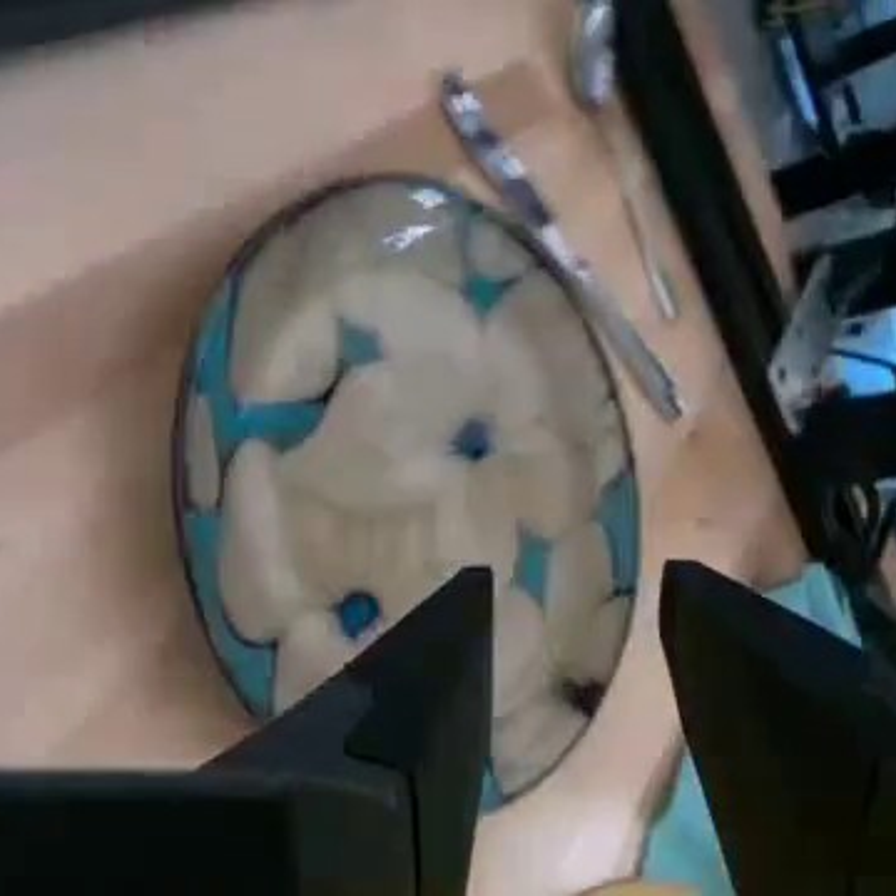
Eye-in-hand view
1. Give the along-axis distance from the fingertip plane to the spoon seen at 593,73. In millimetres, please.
about 325 millimetres
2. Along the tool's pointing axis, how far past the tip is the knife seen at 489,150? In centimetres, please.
about 24.3 centimetres
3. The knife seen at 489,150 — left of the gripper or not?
yes
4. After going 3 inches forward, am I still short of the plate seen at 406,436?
yes
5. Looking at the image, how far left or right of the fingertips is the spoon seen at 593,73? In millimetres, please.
right 28 millimetres
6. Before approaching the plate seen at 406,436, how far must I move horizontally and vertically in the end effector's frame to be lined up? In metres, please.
left 0.045 metres; down 0.031 metres
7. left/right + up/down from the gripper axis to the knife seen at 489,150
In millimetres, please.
left 19 millimetres; up 61 millimetres
